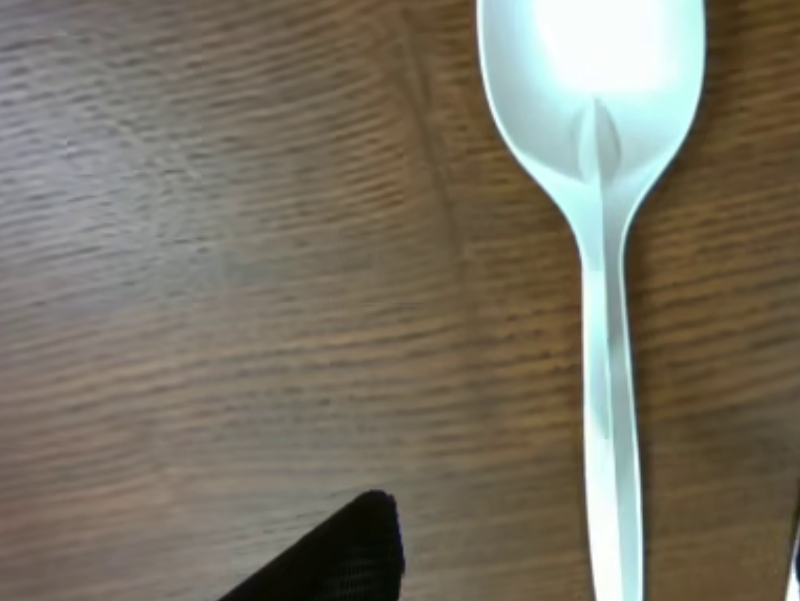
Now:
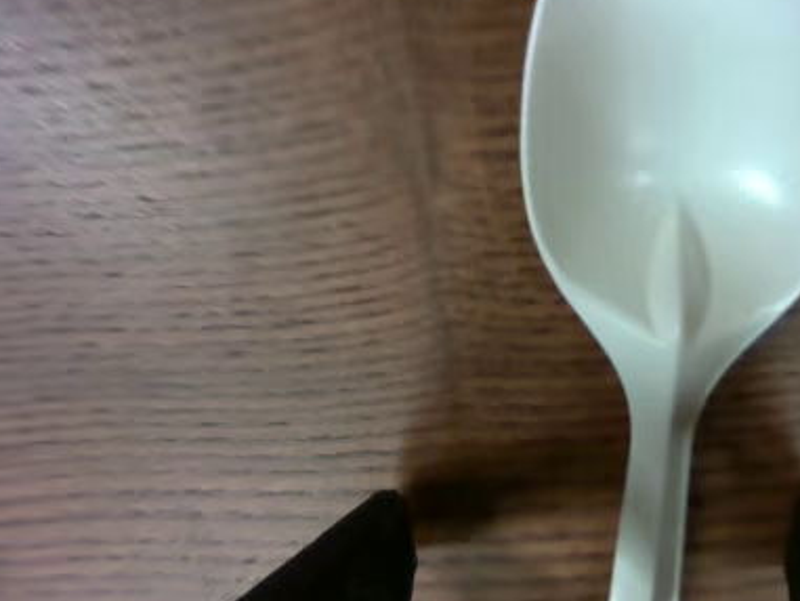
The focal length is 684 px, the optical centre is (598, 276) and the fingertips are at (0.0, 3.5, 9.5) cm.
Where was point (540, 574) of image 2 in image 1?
[533, 388]
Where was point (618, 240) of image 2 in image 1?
[553, 124]
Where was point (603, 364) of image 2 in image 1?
[559, 218]
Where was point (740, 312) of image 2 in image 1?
[640, 161]
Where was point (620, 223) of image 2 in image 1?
[553, 112]
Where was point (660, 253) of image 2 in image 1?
[584, 130]
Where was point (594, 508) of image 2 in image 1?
[567, 332]
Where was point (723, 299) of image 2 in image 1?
[629, 155]
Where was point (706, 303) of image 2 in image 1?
[618, 159]
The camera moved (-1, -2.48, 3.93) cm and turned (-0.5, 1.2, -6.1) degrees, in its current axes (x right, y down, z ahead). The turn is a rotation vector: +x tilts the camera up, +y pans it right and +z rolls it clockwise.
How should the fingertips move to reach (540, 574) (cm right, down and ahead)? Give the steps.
Match in image 1: (533, 388)
Lens distortion: small
With the camera's turn undone = (533, 388) rotated by (0.5, -1.2, 6.1) degrees = (507, 374)
Shift in y = 374 − 574 = -200 px
Pixels from centre = 374 − 276 = 98 px
Depth = (focal length × move down − pixels from centre × move ahead) ÷ shift = (684 × (-2.48) − 98 × 3.93) ÷ (-200) = (-1696.32 − 385.14) ÷ (-200) = -2081.46 ÷ (-200) = 10.4 cm
Right of the camera = (x − centre x) × depth ÷ focal length = (540 − 598) × 10.4 ÷ 684 = -0.9 cm
Down from the camera = (y − centre y) × depth ÷ focal length = (574 − 276) × 10.4 ÷ 684 = 4.5 cm
From the fingertips = (right, down, depth) − fingertips = (-0.9, 4.5, 10.4) − (0.0, 3.5, 9.5) = (-0.9, 1.0, 0.9) cm
Between the fingers? maybe
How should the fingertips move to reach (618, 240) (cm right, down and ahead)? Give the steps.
Match in image 1: (553, 124)
Lens distortion: small
With the camera's turn undone = (553, 124) rotated by (0.5, -1.2, 6.1) degrees = (555, 113)
Shift in y = 113 − 240 = -127 px
Pixels from centre = 113 − 276 = -163 px
Depth = (focal length × move down − pixels from centre × move ahead) ÷ shift = (684 × (-2.48) − (-163) × 3.93) ÷ (-127) = (-1696.32 − (-640.59)) ÷ (-127) = -1055.73 ÷ (-127) = 8.3 cm
Right of the camera = (x − centre x) × depth ÷ focal length = (618 − 598) × 8.3 ÷ 684 = 0.2 cm
Down from the camera = (y − centre y) × depth ÷ focal length = (240 − 276) × 8.3 ÷ 684 = -0.4 cm
From the fingertips = (right, down, depth) − fingertips = (0.2, -0.4, 8.3) − (0.0, 3.5, 9.5) = (0.2, -3.9, -1.2) cm
Between the fingers? no
